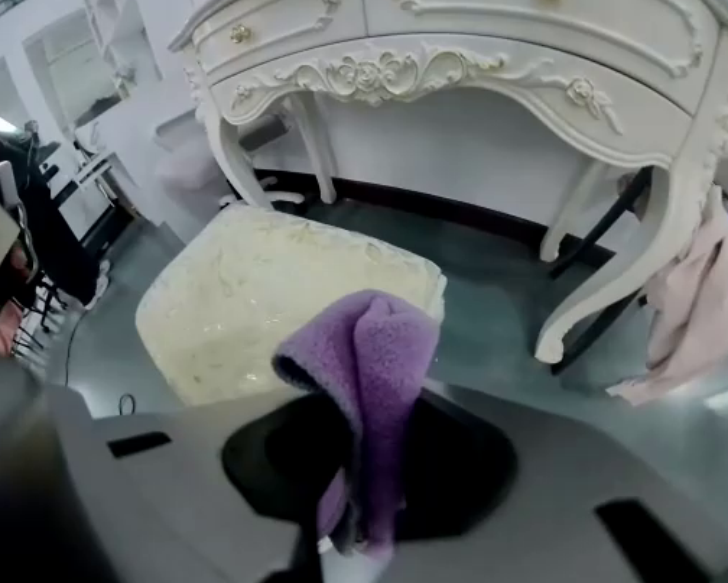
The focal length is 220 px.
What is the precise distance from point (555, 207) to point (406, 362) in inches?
31.89

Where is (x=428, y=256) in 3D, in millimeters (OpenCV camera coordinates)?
(228, -121, 742)

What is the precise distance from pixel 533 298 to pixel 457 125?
23.38 inches

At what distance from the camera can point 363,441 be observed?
0.295 ft

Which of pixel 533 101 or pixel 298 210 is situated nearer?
pixel 533 101

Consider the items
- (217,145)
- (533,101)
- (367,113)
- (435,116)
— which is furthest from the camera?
(367,113)

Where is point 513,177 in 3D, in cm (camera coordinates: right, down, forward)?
(47.0, -35.2, 54.1)

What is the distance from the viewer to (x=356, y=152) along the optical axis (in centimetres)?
75.0

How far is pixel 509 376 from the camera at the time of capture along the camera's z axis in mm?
499

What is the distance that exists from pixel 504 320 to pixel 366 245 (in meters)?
0.570

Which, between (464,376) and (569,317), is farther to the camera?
(464,376)

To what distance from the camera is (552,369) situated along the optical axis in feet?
1.524

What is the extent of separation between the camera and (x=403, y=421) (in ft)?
0.284

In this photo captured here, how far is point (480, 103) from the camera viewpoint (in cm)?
41.9

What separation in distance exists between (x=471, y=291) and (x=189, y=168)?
3.132ft

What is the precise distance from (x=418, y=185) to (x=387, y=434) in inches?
32.82

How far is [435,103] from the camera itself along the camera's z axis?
48.0 centimetres

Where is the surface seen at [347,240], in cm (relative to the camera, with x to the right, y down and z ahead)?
(-1.8, -5.3, 22.4)

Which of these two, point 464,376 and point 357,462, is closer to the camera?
point 357,462

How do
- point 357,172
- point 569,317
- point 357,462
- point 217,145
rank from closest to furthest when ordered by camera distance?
point 357,462 < point 569,317 < point 217,145 < point 357,172

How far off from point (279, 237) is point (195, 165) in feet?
1.857

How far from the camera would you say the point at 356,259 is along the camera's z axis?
207mm

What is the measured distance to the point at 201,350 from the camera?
17.6 centimetres
